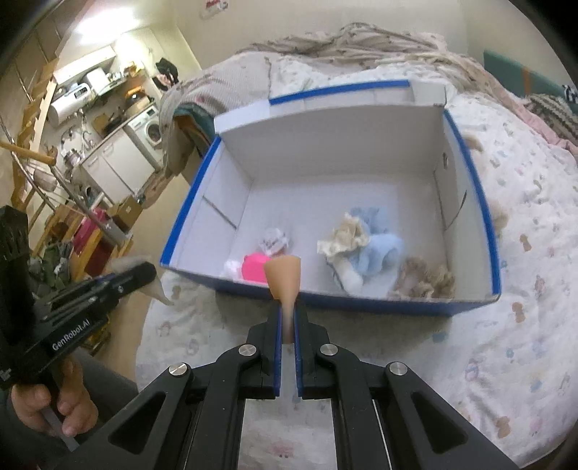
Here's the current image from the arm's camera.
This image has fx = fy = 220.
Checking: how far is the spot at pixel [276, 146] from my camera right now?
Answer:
320 millimetres
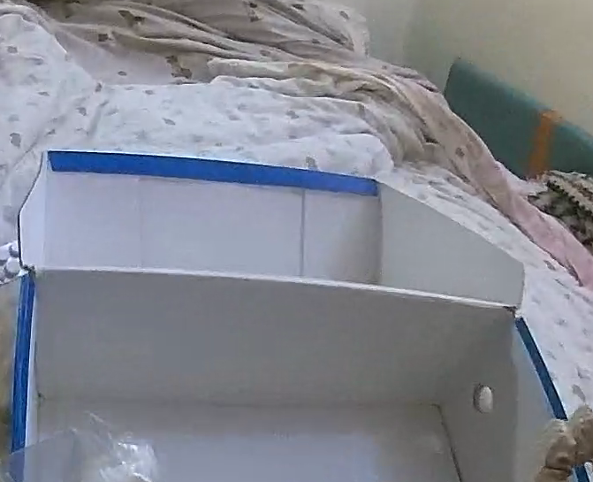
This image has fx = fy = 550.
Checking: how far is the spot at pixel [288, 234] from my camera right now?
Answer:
555 millimetres
